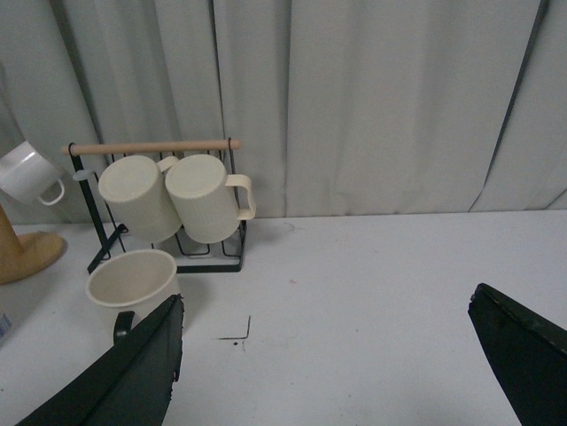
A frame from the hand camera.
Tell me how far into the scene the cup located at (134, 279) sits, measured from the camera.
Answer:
42.4cm
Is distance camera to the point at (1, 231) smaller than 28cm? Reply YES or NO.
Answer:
NO
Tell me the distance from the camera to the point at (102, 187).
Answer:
42.2cm
